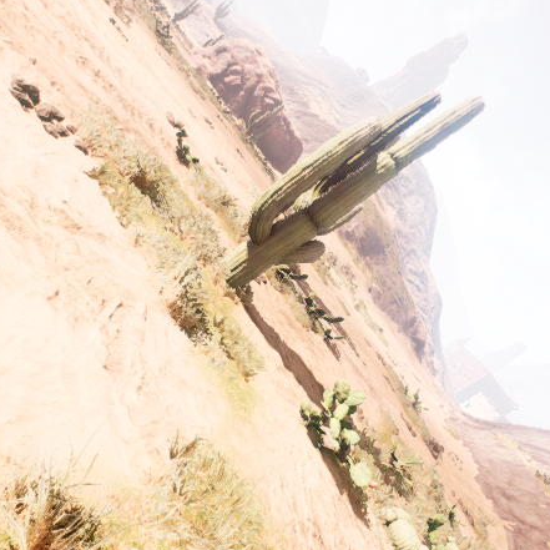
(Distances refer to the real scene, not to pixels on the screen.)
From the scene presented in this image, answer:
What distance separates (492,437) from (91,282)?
22.8m

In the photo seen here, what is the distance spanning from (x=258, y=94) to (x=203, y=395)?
104 ft

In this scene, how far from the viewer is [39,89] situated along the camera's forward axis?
3514 millimetres

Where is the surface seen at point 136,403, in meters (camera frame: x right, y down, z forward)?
(-0.72, 0.67, 2.11)

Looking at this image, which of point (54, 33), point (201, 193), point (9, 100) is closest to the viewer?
point (9, 100)

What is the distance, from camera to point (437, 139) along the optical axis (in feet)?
14.5

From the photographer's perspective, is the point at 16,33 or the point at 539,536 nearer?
the point at 16,33

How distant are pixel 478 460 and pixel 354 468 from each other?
1685 centimetres

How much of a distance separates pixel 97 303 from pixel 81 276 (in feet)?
0.62

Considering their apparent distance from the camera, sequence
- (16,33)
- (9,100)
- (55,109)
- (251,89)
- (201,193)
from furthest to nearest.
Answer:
(251,89) → (201,193) → (16,33) → (55,109) → (9,100)

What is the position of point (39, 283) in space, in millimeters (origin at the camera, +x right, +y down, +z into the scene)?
(-1193, 43, 2055)

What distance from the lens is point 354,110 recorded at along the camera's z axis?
7674 cm

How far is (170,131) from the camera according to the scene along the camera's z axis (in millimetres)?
7317

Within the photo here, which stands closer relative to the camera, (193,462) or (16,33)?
(193,462)

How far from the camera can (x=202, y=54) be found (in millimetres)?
30489

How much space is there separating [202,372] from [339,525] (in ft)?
5.74

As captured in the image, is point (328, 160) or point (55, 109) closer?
point (55, 109)

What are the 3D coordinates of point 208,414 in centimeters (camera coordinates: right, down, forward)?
(-43, 92, 265)

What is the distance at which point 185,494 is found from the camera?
6.49ft

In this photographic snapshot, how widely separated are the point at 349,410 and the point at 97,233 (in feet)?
10.8

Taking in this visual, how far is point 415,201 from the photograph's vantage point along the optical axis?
76117mm

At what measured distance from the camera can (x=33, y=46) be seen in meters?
3.97

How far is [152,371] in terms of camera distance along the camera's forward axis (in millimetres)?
2403
